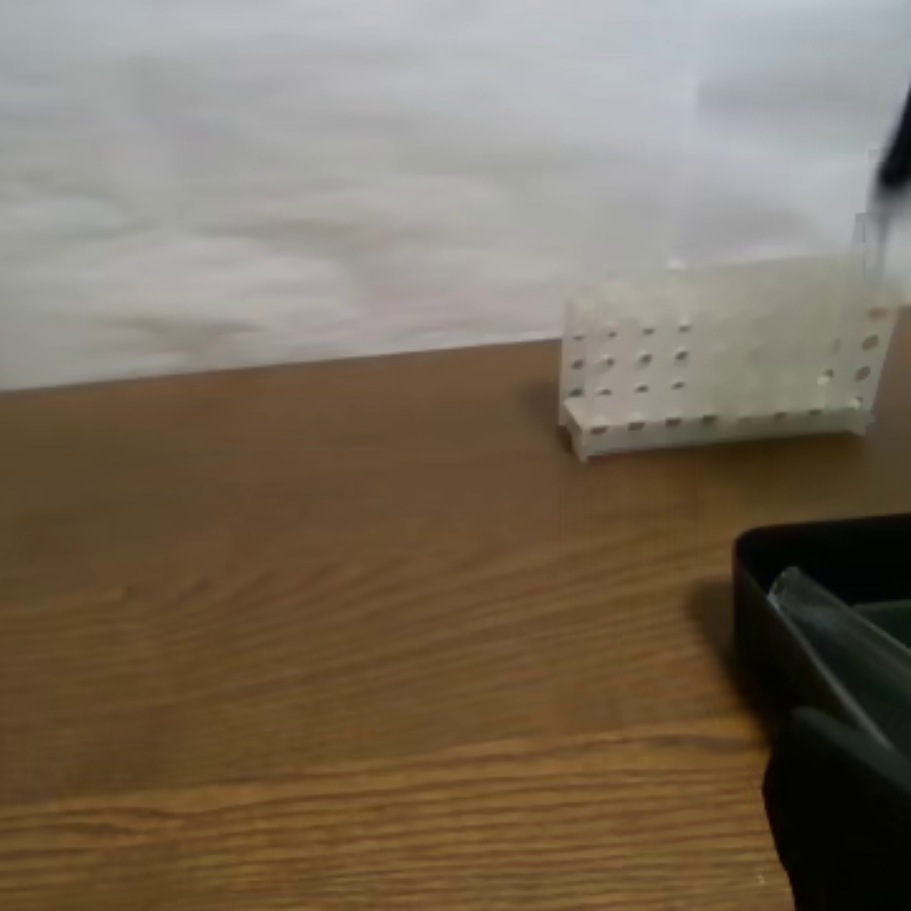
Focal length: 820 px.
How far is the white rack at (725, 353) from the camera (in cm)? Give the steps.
True size ~ 18.6 cm
Opposite edges: (560, 371), (890, 338)
Size in the image = sqrt((890 - 560)**2 + (371 - 338)**2) = 332 px
Distance = focal length * true size / size in the image = 820 * 18.6 / 332 = 45.9 cm
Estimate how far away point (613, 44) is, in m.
0.545
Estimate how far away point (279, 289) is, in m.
0.610
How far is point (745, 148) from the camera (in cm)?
58.7
